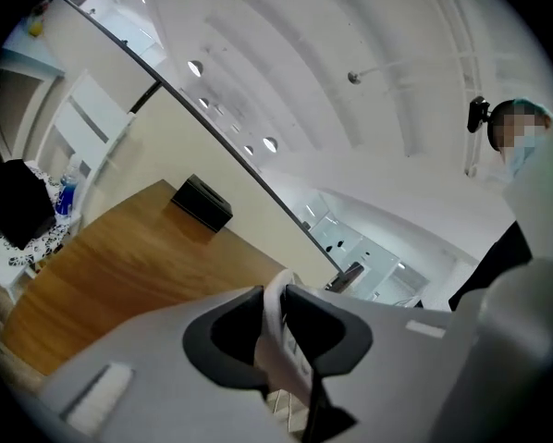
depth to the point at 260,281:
0.5 m
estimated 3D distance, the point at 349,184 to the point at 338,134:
1.5 m
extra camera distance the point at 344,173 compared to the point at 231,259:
2.6 m
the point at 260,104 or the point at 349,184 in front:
the point at 349,184
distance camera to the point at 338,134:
3.1 m
